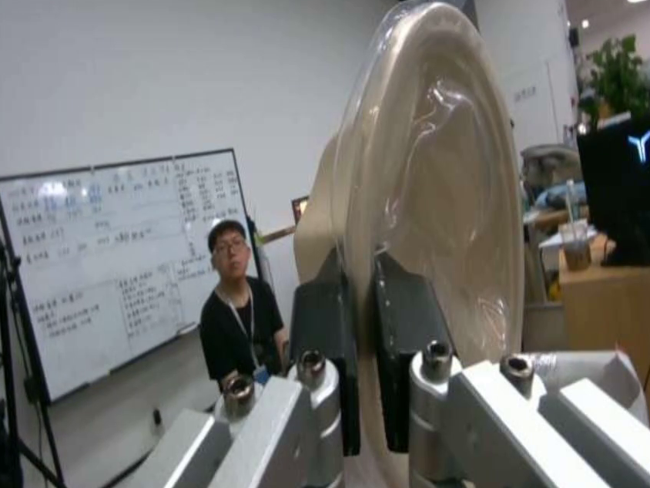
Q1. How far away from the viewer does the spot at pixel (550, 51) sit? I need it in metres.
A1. About 4.48 meters.

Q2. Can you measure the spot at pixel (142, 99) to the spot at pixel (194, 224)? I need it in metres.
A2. About 0.71 meters.

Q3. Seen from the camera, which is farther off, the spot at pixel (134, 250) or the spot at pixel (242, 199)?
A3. The spot at pixel (242, 199).

